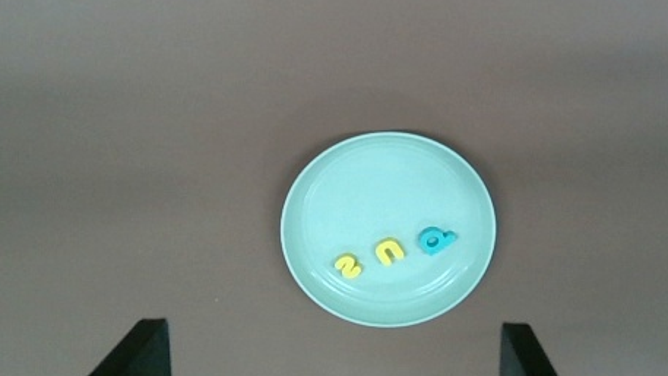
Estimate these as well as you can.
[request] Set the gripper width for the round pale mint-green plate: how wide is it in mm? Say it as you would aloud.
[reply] one hundred ninety-seven millimetres
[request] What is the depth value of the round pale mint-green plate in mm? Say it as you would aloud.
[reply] five hundred thirty-one millimetres
